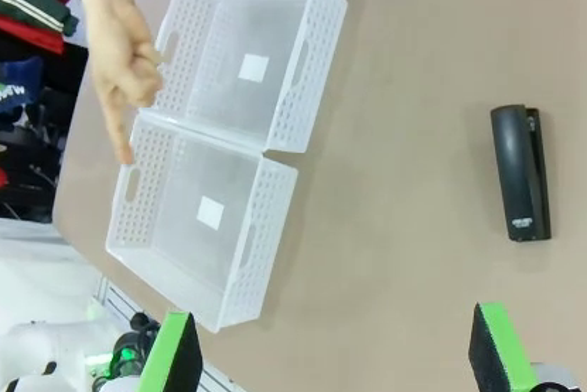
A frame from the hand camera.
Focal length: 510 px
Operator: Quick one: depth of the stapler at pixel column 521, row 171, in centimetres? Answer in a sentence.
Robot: The estimated depth of the stapler at pixel column 521, row 171 from the camera is 40.2 centimetres.
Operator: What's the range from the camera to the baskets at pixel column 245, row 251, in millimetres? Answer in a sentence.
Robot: The baskets at pixel column 245, row 251 has a depth from the camera of 562 millimetres.
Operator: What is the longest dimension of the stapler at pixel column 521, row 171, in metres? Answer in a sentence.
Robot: Judging from the image, the stapler at pixel column 521, row 171 is about 0.113 metres long.
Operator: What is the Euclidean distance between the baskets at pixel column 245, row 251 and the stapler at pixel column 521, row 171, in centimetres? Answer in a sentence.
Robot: The straight-line distance between the baskets at pixel column 245, row 251 and the stapler at pixel column 521, row 171 is 30.9 centimetres.
